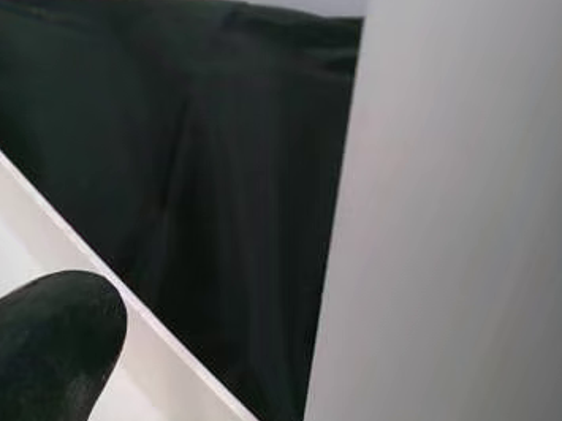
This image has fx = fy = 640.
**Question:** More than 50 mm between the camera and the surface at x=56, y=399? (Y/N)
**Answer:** Y

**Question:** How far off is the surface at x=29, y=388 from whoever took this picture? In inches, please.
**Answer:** The surface at x=29, y=388 sits about 3 in away.

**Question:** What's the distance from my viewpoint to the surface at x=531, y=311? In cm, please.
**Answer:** Approximately 7 cm.

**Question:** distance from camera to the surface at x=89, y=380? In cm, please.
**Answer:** It's 8 cm away.

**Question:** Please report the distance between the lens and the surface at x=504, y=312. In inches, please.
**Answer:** Approximately 3 in.

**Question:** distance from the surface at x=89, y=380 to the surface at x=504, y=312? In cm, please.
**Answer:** Around 5 cm.

